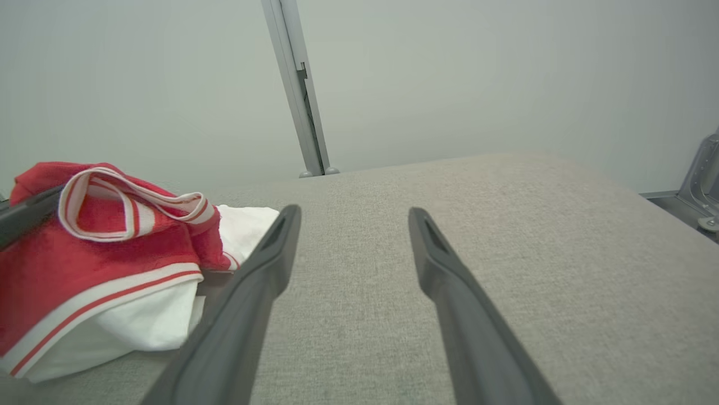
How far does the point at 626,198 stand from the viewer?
0.897ft

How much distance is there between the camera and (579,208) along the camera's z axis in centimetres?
26.7

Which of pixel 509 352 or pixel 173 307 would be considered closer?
pixel 509 352

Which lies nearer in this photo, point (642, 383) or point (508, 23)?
point (642, 383)

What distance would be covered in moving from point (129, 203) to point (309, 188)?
233mm

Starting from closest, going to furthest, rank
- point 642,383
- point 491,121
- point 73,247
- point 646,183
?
point 642,383 < point 73,247 < point 491,121 < point 646,183

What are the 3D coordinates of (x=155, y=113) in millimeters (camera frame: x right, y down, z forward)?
(-485, -205, 647)

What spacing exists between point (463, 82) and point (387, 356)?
1.968 ft

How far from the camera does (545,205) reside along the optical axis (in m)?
0.279

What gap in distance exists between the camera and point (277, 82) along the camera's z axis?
0.610m

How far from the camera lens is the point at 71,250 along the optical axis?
159mm

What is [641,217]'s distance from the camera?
245 millimetres

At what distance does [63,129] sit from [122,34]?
1.067ft

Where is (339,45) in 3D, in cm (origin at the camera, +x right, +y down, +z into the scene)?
(-3.7, -32.1, 57.0)

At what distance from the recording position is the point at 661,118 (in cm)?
62.4

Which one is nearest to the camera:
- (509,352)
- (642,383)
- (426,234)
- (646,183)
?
(509,352)

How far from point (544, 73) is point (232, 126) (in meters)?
0.722

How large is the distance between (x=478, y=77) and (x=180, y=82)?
667 millimetres

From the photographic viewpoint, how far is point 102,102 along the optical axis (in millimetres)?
633

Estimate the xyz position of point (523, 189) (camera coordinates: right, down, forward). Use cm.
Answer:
(19.0, -1.1, 31.0)

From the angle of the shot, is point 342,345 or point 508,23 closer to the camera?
point 342,345

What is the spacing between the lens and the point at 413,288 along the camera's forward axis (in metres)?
0.212

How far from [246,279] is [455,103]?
0.657 meters
